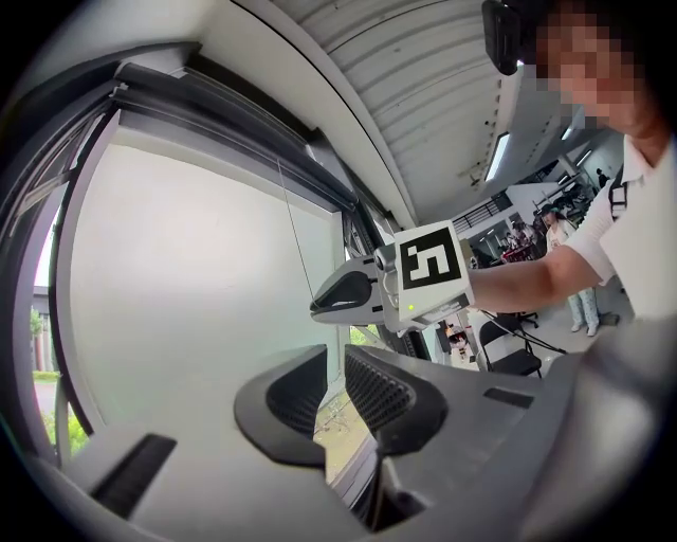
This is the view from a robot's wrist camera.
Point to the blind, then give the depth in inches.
<191, 266>, 10.4 inches
